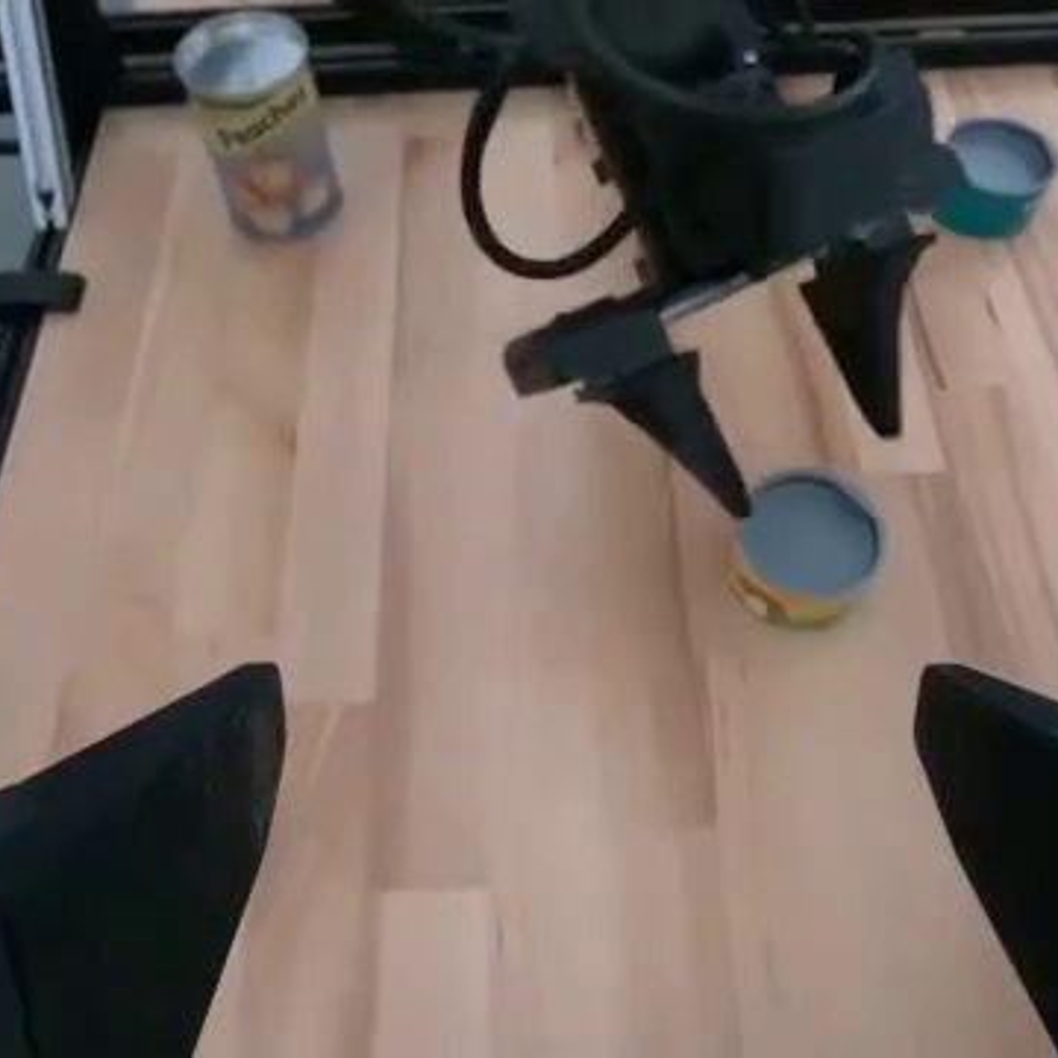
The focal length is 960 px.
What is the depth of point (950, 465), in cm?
46.7
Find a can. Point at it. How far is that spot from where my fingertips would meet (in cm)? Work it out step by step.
Where the fingertips would meet: at (621, 700), depth ≈ 10.9 cm
Can: at (242, 57), depth ≈ 48.8 cm
Ahead = object depth - fingertip depth = 48.8 - 10.9 = 37.9 cm
Right of the fingertips ≈ -15.7 cm
Down from the fingertips ≈ -26.5 cm
Distance = sqrt(ahead^2 + right^2 + down^2) = sqrt(37.9^2 + (-15.7)^2 + (-26.5)^2) = 48.8 cm
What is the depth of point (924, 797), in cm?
38.8
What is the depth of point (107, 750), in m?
0.082
